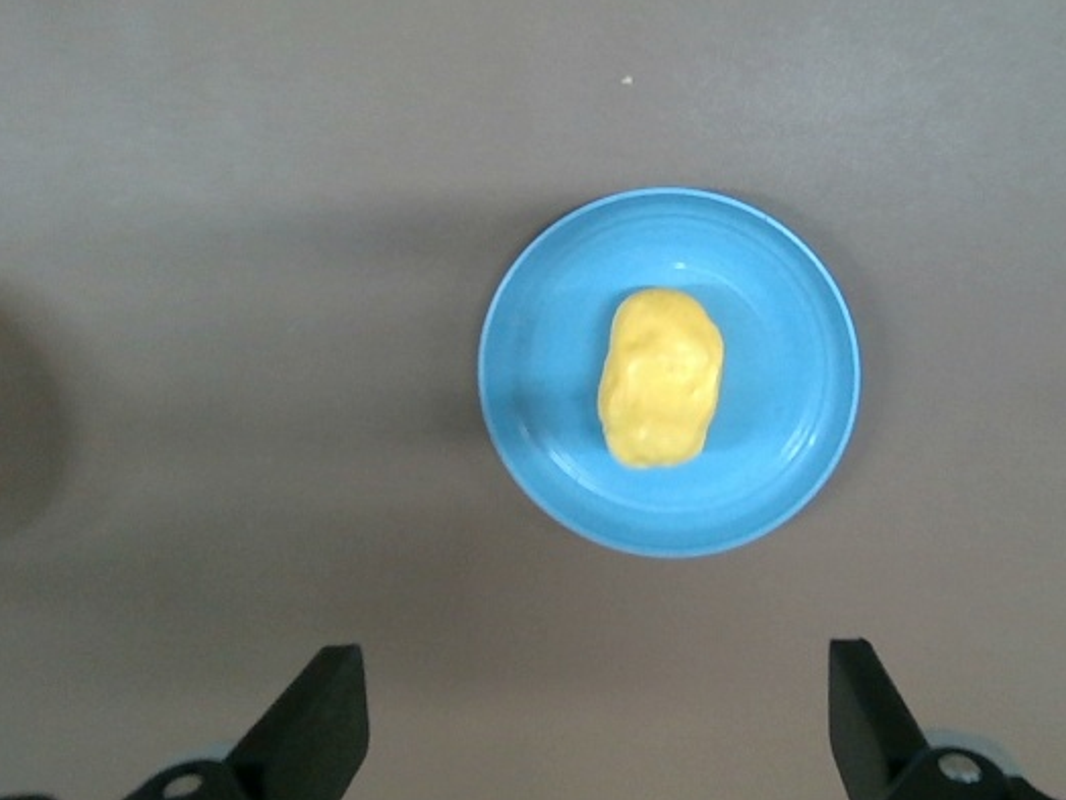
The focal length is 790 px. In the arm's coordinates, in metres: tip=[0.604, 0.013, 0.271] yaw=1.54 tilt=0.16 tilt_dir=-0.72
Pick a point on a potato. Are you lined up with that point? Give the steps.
Potato: at (664, 377)
Spot straight below the gripper: (669, 387)
Error right in the picture ≈ -0.002 m
Error up in the picture ≈ 0.004 m
Picture right, in the arm's axes = (cos(yaw), sin(yaw)) = (cos(1.54), sin(1.54)) = (0.031, 1.000)
Picture up, in the arm's axes = (-sin(yaw), cos(yaw)) = (-1.000, 0.031)
Move = error right · picture right + error up · picture up = -0.002 · (0.031, 1.000) + 0.004 · (-1.000, 0.031) = (-0.004, -0.002) m
Target = tip + move = (0.604, 0.013) + (-0.004, -0.002) = (0.600, 0.011) m
Distance to move = √((-0.004)² + (-0.002)²) = 0.004 m
Lined up (within 0.02 m)? 0.004 < 0.02, so yes
